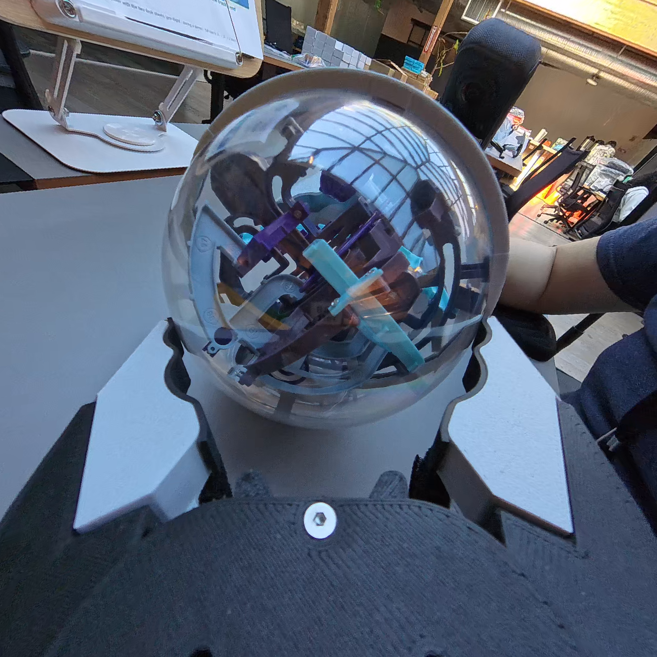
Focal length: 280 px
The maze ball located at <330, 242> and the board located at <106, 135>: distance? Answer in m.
0.477 m.
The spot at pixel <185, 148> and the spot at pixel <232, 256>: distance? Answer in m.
0.476 m.
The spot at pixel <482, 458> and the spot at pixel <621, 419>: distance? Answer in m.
0.282 m.
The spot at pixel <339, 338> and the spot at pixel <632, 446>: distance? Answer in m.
0.291 m.
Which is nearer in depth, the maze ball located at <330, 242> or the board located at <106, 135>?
The maze ball.
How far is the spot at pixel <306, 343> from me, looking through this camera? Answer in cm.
10.3 cm.
